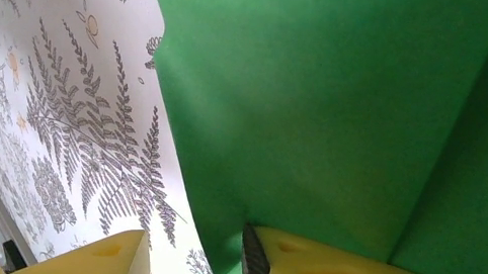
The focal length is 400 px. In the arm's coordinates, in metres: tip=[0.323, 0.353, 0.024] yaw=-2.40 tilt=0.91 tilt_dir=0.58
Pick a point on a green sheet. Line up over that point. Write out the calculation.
Green sheet: at (324, 35)
Going straight down, the gripper lands at: (222, 233)
Offset right in the image ≈ 0.021 m
Offset up in the image ≈ 0.051 m
Image right, in the arm's axes = (cos(yaw), sin(yaw)) = (cos(-2.40), sin(-2.40)) = (-0.737, -0.675)
Image up, in the arm's axes = (-sin(yaw), cos(yaw)) = (0.675, -0.737)
Move = offset right × image right + offset up × image up = 0.021 × (-0.737, -0.675) + 0.051 × (0.675, -0.737) = (0.019, -0.052) m
Target = tip + move = (0.323, 0.353) + (0.019, -0.052) = (0.342, 0.301) m
Length of the move = √(0.019² + (-0.052)²) = 0.055 m
Lined up already (within 0.02 m)? 0.055 ≥ 0.02, so no
